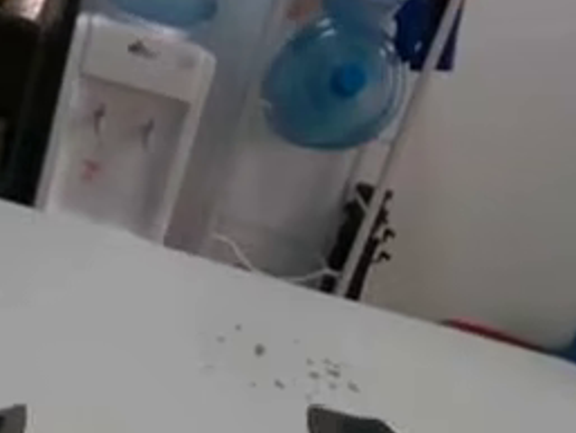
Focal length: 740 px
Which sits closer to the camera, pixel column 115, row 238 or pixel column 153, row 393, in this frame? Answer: pixel column 153, row 393
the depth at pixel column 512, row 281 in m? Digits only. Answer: 2.23
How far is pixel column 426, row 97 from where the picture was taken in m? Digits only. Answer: 2.01
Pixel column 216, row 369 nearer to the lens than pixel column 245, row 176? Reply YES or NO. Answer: YES
